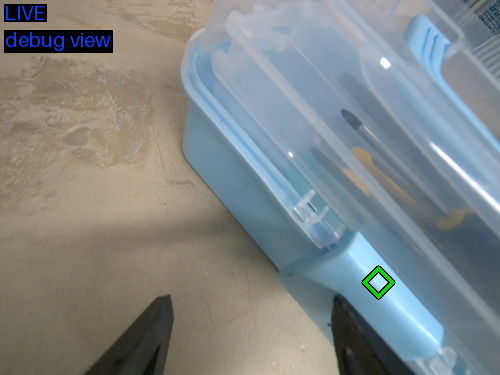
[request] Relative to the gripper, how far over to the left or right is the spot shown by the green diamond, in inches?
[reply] 1.7 in to the right
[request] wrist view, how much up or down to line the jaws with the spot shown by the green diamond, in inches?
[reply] 0.9 in up
